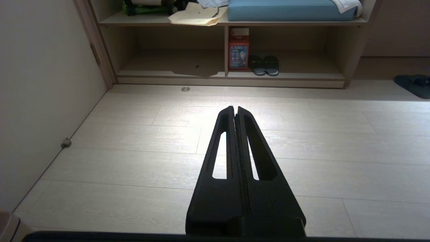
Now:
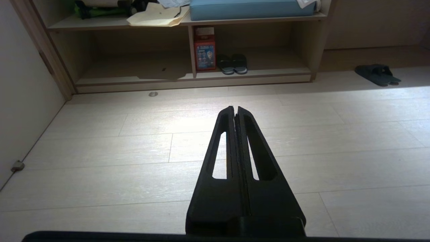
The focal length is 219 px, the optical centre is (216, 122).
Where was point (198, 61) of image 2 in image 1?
[230, 60]
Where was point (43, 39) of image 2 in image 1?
[94, 32]
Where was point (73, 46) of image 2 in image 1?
[117, 40]
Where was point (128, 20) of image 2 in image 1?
[169, 18]
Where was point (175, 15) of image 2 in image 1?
[213, 15]
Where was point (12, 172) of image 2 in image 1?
[62, 147]
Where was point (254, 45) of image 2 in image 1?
[287, 48]
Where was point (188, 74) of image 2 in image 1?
[220, 72]
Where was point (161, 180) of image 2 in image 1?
[188, 169]
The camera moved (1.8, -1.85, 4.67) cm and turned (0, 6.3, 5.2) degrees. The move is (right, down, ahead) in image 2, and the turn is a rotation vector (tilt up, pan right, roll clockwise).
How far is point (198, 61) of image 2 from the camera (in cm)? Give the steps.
Match in image 1: (230, 60)
Lens distortion: small
Corrected for the turn = (230, 60) rotated by (0, -6.3, -5.2) degrees = (200, 60)
Shift in x = 200 − 198 = 2 px, too small to triangulate
Depth by eye ≈ 146.9 cm
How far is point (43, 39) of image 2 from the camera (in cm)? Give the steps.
Match in image 1: (94, 32)
Lens distortion: small
Corrected for the turn = (94, 32) rotated by (0, -6.3, -5.2) degrees = (52, 39)
Shift in x = 52 − 43 = 9 px, too small to triangulate
Depth by eye ≈ 118.3 cm
